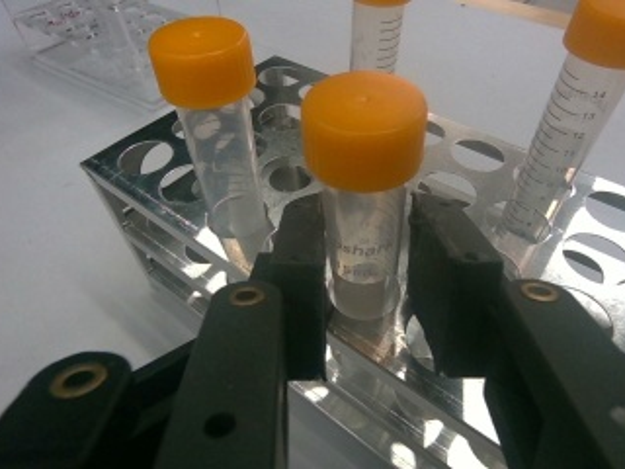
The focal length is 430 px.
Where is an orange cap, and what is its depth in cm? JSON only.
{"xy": [198, 45], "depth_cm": 8.4}
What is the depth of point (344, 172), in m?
0.061
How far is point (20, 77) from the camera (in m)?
0.334
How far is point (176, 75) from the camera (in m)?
0.083
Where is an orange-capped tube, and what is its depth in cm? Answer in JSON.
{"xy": [364, 106], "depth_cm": 5.8}
